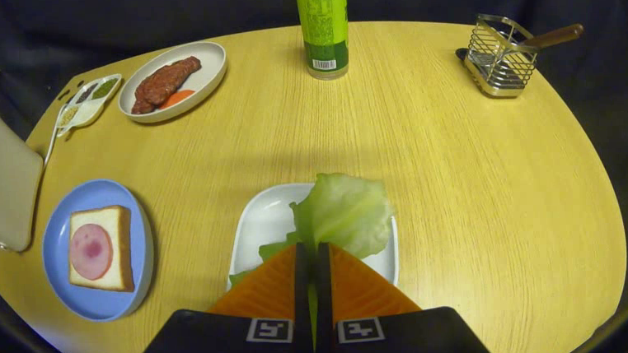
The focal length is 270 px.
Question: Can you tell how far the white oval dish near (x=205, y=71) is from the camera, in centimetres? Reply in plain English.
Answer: In camera coordinates, the white oval dish near (x=205, y=71) has a depth of 40.6cm.

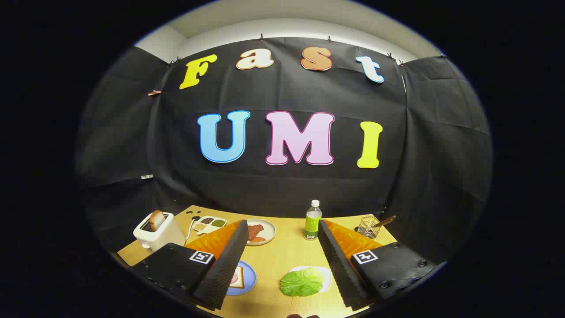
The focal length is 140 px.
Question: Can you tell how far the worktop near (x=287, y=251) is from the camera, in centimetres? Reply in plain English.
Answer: In camera coordinates, the worktop near (x=287, y=251) has a depth of 46.9cm.

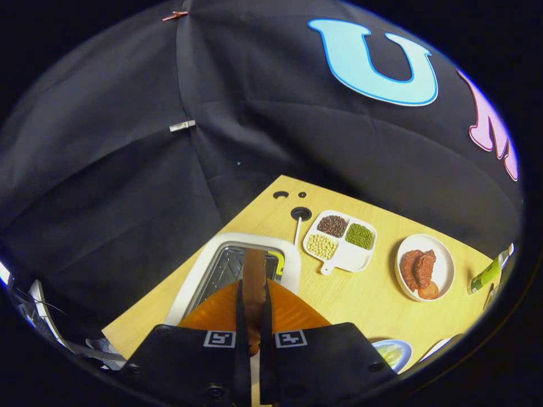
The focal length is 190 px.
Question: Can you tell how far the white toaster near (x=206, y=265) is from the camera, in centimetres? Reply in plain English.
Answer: In camera coordinates, the white toaster near (x=206, y=265) has a depth of 18.8cm.

